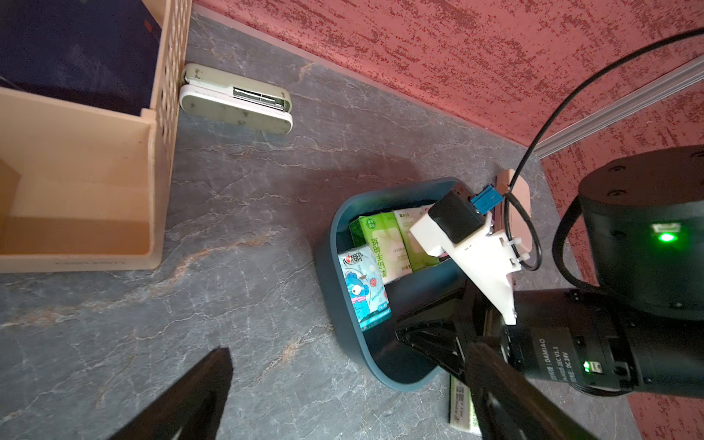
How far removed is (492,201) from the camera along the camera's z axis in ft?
0.541

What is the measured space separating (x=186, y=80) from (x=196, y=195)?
3.90 inches

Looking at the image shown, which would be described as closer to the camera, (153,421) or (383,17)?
(153,421)

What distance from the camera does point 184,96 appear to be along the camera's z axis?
0.222 meters

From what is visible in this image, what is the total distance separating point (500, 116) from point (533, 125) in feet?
0.413

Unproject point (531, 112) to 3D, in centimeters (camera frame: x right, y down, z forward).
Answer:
(43.1, -23.5, 58.5)

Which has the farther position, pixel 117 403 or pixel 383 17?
pixel 383 17

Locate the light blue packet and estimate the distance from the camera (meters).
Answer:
[365,290], 0.239 meters

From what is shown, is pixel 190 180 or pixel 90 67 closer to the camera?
pixel 90 67

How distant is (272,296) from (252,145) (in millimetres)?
150

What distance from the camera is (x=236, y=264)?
0.223 m

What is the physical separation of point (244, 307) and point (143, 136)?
0.140 meters

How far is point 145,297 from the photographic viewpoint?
0.185 metres

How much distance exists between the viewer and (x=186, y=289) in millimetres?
199

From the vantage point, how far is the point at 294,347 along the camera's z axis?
226 millimetres

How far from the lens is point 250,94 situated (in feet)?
0.836

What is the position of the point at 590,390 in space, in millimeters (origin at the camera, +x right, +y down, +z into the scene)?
(148, 99, 152)

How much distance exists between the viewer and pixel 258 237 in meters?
0.240
